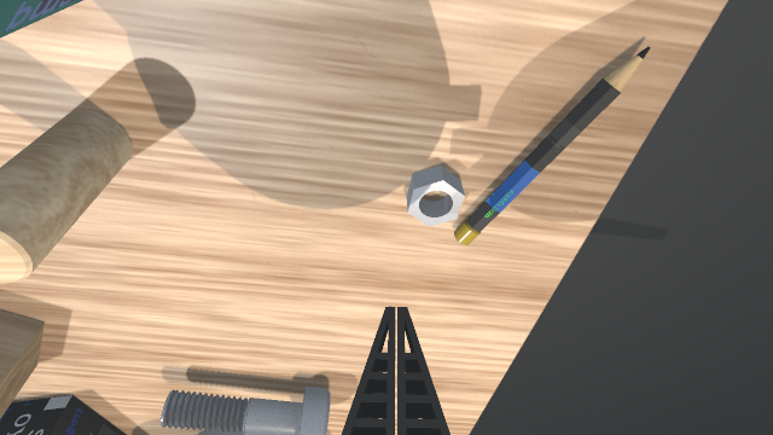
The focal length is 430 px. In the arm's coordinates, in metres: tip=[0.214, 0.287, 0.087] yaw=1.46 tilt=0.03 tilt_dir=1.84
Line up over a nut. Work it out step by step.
Nut: at (440, 207)
Going straight down, the gripper lands at: (393, 213)
Offset right in the image ≈ 0.018 m
Offset up in the image ≈ 0.007 m
Image right, in the arm's axes = (cos(yaw), sin(yaw)) = (cos(1.46), sin(1.46)) = (0.111, 0.994)
Image up, in the arm's axes = (-sin(yaw), cos(yaw)) = (-0.994, 0.111)
Move = offset right × image right + offset up × image up = 0.018 × (0.111, 0.994) + 0.007 × (-0.994, 0.111) = (-0.005, 0.019) m
New position = tip + move = (0.214, 0.287) + (-0.005, 0.019) = (0.209, 0.306) m
Distance to move = √((-0.005)² + 0.019²) = 0.01965 m
Lined up before moving (within 0.02 m)? 0.01965 < 0.02, so yes
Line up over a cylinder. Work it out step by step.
Cylinder: at (54, 186)
Going straight down, the gripper lands at: (393, 213)
Offset right in the image ≈ -0.095 m
Offset up in the image ≈ 0.043 m
Image right, in the arm's axes = (cos(yaw), sin(yaw)) = (cos(1.46), sin(1.46)) = (0.111, 0.994)
Image up, in the arm's axes = (-sin(yaw), cos(yaw)) = (-0.994, 0.111)
Move = offset right × image right + offset up × image up = -0.095 × (0.111, 0.994) + 0.043 × (-0.994, 0.111) = (-0.053, -0.090) m
New position = tip + move = (0.214, 0.287) + (-0.053, -0.090) = (0.161, 0.197) m
Distance to move = √((-0.053)² + (-0.090)²) = 0.104 m
Lined up before moving (within 0.02 m)? 0.104 ≥ 0.02, so no
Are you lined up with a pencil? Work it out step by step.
Pencil: at (550, 148)
Going straight down, the gripper lands at: (393, 213)
Offset right in the image ≈ 0.055 m
Offset up in the image ≈ 0.034 m
Image right, in the arm's axes = (cos(yaw), sin(yaw)) = (cos(1.46), sin(1.46)) = (0.111, 0.994)
Image up, in the arm's axes = (-sin(yaw), cos(yaw)) = (-0.994, 0.111)
Move = offset right × image right + offset up × image up = 0.055 × (0.111, 0.994) + 0.034 × (-0.994, 0.111) = (-0.028, 0.058) m
New position = tip + move = (0.214, 0.287) + (-0.028, 0.058) = (0.186, 0.345) m
Distance to move = √((-0.028)² + 0.058²) = 0.064 m
Lined up (within 0.02 m)? 0.064 ≥ 0.02, so no
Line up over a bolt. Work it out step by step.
Bolt: at (249, 413)
Going straight down, the gripper lands at: (393, 213)
Offset right in the image ≈ -0.082 m
Offset up in the image ≈ -0.124 m
Image right, in the arm's axes = (cos(yaw), sin(yaw)) = (cos(1.46), sin(1.46)) = (0.111, 0.994)
Image up, in the arm's axes = (-sin(yaw), cos(yaw)) = (-0.994, 0.111)
Move = offset right × image right + offset up × image up = -0.082 × (0.111, 0.994) + (-0.124) × (-0.994, 0.111) = (0.114, -0.095) m
New position = tip + move = (0.214, 0.287) + (0.114, -0.095) = (0.328, 0.192) m
Distance to move = √(0.114² + (-0.095)²) = 0.148 m
Lined up before moving (within 0.02 m)? 0.148 ≥ 0.02, so no
